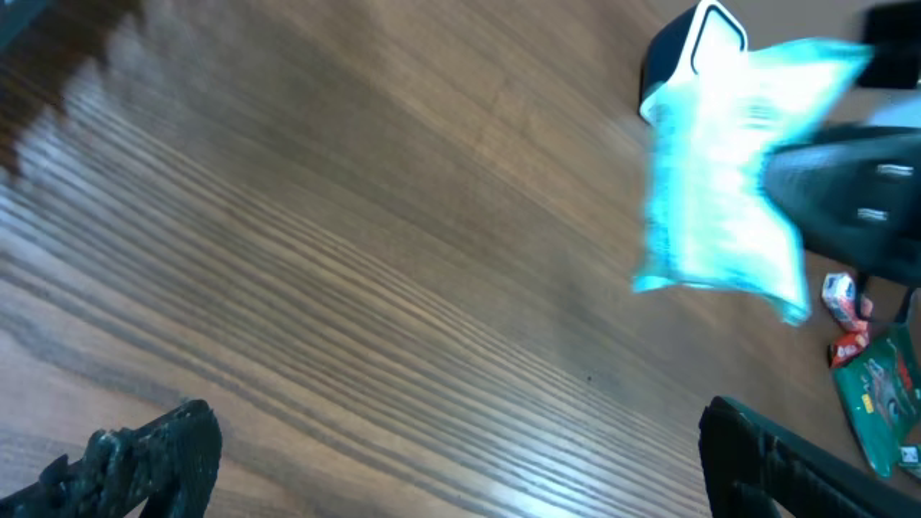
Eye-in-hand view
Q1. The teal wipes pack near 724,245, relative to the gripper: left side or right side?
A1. Right.

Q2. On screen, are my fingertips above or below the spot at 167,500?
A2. The fingertips appear above the spot at 167,500 in the picture.

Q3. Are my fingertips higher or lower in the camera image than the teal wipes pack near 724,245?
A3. In the camera image, the fingertips appear lower than the teal wipes pack near 724,245.

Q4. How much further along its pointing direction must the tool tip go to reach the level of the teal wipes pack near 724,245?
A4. 12.0 cm ahead.

